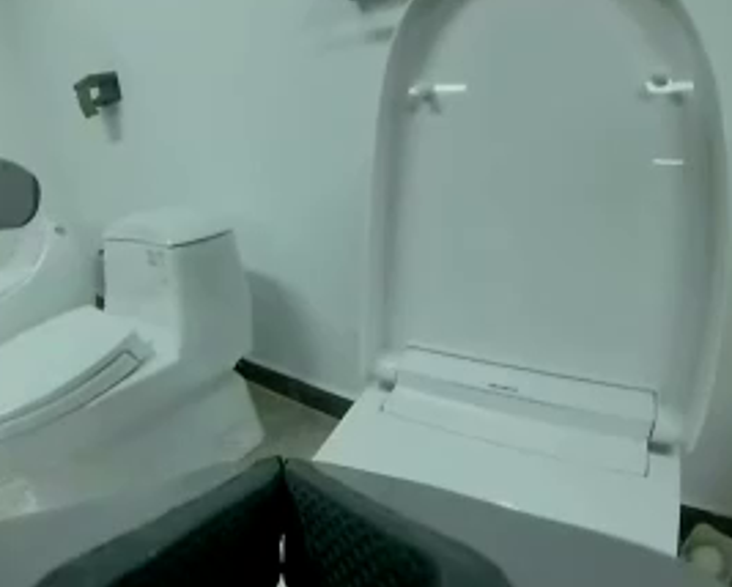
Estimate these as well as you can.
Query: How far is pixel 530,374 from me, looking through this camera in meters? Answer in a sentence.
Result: The distance between the lens and pixel 530,374 is 0.450 m.
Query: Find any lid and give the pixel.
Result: 552,160
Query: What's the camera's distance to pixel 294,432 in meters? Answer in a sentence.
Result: Along the camera's viewing axis, pixel 294,432 is 1.071 m out.
